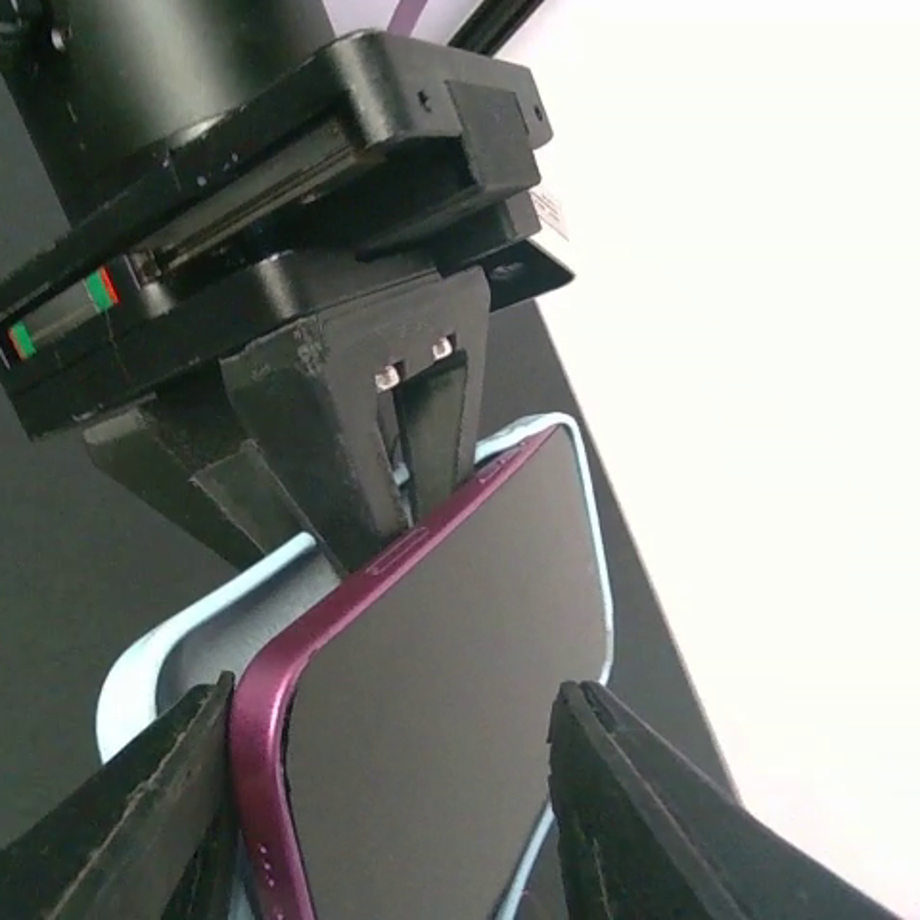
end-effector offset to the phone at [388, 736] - left 0.1 centimeters, then down 0.4 centimeters, then forward 0.1 centimeters
